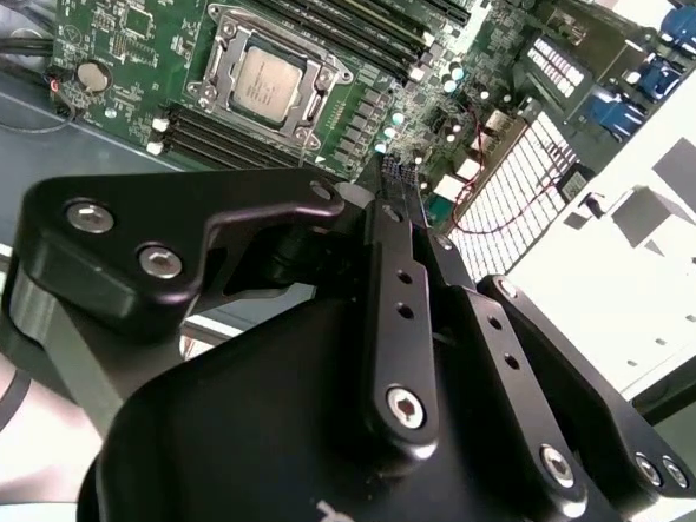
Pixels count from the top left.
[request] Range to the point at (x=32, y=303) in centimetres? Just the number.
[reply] 7.5
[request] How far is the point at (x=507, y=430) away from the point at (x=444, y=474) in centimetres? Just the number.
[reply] 1.3
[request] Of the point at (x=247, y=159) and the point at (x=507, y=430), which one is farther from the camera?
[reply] point at (x=247, y=159)
